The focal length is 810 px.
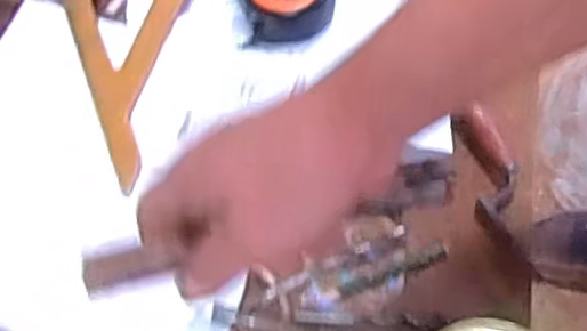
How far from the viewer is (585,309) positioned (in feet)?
3.744

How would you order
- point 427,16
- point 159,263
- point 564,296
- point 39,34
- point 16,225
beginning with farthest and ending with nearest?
point 564,296
point 39,34
point 16,225
point 159,263
point 427,16

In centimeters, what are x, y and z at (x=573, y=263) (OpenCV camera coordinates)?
(39.7, 13.8, 113.2)

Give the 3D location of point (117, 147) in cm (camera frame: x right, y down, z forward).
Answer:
(-11.2, -1.2, 52.0)

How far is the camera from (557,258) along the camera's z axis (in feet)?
3.728

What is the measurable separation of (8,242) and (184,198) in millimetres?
173

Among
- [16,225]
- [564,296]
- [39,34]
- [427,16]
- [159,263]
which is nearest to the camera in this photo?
[427,16]

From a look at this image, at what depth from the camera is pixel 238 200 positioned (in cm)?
32.7

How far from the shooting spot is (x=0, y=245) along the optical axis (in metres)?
0.468

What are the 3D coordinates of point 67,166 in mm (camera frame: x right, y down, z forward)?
(-137, 0, 501)

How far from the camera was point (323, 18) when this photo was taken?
525mm

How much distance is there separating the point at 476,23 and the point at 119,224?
0.278 meters

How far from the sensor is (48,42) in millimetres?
530

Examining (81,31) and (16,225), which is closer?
(16,225)

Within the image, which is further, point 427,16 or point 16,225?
point 16,225

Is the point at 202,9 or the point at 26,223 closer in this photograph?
the point at 26,223

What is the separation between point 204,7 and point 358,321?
232 mm

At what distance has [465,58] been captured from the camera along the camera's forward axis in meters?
0.308

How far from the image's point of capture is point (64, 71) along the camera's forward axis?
0.526m

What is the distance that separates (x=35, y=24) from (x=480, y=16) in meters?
0.333

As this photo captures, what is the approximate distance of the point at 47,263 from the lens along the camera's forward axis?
1.560ft

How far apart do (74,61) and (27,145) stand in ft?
0.226

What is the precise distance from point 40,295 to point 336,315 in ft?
0.557
